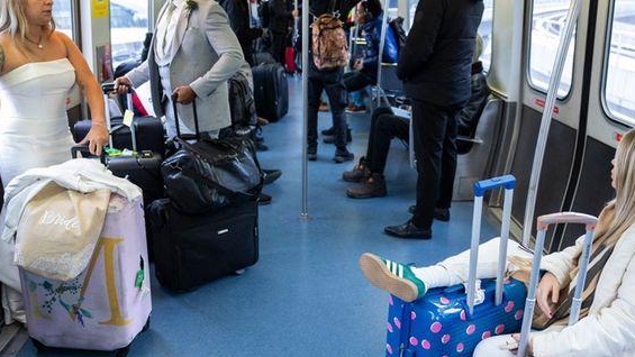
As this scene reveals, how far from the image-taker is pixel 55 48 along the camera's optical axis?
2992 mm

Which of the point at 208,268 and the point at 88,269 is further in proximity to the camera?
the point at 208,268

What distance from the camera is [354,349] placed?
3.13 metres

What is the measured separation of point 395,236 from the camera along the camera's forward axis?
15.0ft

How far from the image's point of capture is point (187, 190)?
11.2ft

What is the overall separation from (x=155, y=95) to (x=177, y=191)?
2.95ft

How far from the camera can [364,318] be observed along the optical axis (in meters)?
3.44

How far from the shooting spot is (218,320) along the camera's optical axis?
340 cm

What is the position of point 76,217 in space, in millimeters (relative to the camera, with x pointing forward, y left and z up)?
(2594, 1063, -171)

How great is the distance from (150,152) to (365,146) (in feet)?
12.5

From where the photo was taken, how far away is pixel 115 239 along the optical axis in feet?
9.10

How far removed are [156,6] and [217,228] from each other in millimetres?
4775

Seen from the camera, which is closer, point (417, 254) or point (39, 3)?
point (39, 3)

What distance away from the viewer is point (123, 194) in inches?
109

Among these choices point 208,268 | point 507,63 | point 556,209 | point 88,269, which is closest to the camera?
point 88,269

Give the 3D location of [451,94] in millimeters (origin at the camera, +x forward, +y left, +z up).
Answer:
(4106, -934, 586)

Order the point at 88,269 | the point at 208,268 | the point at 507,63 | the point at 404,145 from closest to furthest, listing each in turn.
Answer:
1. the point at 88,269
2. the point at 208,268
3. the point at 507,63
4. the point at 404,145

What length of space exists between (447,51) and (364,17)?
14.2 feet

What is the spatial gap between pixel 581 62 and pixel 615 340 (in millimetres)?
2651

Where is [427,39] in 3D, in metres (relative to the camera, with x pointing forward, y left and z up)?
(3.93, -0.74, 0.93)

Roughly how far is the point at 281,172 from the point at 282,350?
3120 mm

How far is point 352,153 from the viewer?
6863mm

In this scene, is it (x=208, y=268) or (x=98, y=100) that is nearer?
(x=98, y=100)
